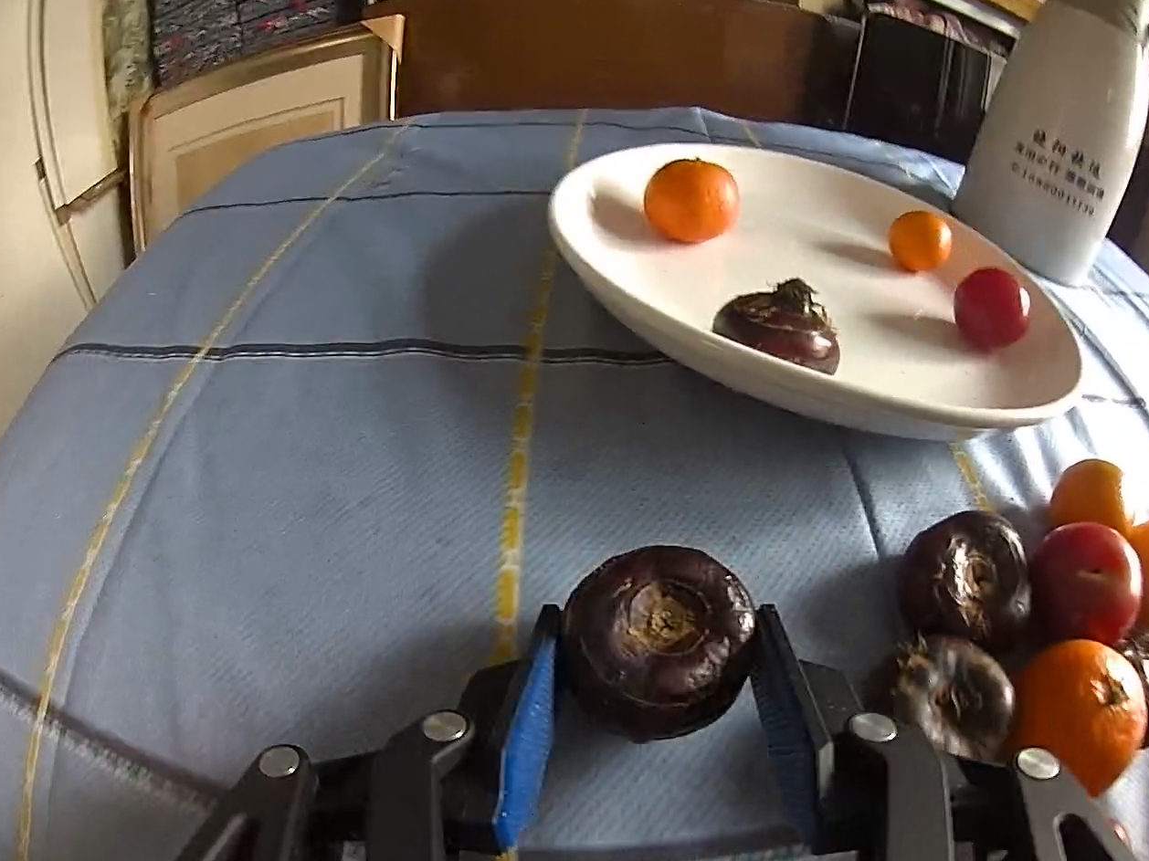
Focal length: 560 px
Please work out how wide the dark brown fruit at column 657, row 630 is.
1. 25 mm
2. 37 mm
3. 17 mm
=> 2.
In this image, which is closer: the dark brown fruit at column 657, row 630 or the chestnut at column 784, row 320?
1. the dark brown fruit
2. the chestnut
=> 1.
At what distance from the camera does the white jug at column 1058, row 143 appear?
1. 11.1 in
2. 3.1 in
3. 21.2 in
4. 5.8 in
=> 1.
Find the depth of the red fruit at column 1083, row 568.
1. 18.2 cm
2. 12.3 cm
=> 2.
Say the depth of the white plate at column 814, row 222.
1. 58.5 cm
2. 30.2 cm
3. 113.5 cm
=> 2.
